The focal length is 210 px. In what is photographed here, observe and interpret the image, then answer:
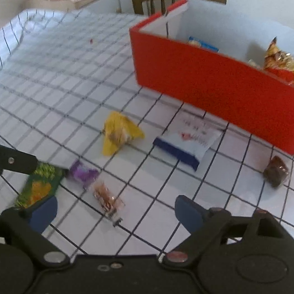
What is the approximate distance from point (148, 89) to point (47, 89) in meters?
0.202

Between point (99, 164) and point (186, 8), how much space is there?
36.0cm

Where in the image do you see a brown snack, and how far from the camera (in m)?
(276, 172), 0.218 m

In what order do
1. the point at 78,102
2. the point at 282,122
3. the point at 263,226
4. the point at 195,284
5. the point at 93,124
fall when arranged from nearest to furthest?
the point at 195,284, the point at 263,226, the point at 282,122, the point at 93,124, the point at 78,102

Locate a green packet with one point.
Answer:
[38, 186]

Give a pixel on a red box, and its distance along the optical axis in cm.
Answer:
(218, 89), 25.6 cm

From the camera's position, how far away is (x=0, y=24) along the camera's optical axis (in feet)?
2.033

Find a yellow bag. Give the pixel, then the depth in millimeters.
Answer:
(119, 132), 251 millimeters

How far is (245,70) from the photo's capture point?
20.6cm

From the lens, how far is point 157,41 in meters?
0.249

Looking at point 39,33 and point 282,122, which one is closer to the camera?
point 282,122

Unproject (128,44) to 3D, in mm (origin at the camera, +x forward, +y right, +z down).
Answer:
(444, -37, -239)

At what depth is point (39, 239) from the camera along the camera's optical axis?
2.35 inches

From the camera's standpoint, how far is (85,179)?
9.60 inches

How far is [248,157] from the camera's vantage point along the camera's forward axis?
25.9 centimetres

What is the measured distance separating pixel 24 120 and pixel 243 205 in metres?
0.367

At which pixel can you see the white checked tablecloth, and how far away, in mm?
(54,84), 374 mm

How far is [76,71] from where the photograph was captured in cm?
39.5

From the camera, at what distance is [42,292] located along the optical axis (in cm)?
3.7

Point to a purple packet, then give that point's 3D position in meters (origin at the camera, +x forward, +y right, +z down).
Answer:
[83, 174], at (0.249, -0.079, 0.034)

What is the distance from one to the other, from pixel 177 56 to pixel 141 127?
0.112m

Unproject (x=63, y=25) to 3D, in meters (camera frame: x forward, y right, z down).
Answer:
(0.582, -0.270, -0.422)

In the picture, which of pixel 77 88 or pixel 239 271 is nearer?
pixel 239 271
